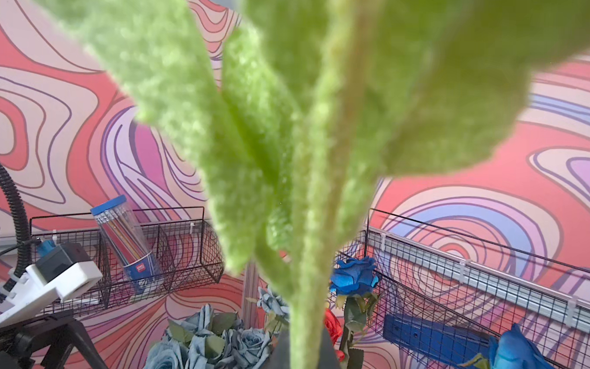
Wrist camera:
Operator: Find the distance between the pencil tube @ (x=128, y=242) and the camera. Measure in centimetres.
Robot: 63.3 centimetres.
Operator: Find the distance between the spot at pixel (x=465, y=306) and the camera. Measure in centimetres.
Robot: 49.4 centimetres.
Operator: Find the distance between the spot at pixel (x=105, y=110) and the camera. Measure in centimetres.
Robot: 66.5 centimetres.
Operator: Find the distance between the spot at pixel (x=54, y=211) and the camera. Measure in centimetres.
Robot: 63.4 centimetres.
Operator: Find the distance between the spot at pixel (x=145, y=320) and the camera. Measure in centimetres.
Robot: 79.9 centimetres.
Operator: Find the distance between the spot at pixel (x=181, y=210) and the camera. Measure in centimetres.
Robot: 78.6 centimetres.
Operator: i need the depth for the spot at pixel (x=501, y=169)
Measure in centimetres.
Robot: 47.7 centimetres.
Operator: How much distance separates the camera from the spot at pixel (x=44, y=155) in centimetres?
Robot: 61.2 centimetres.
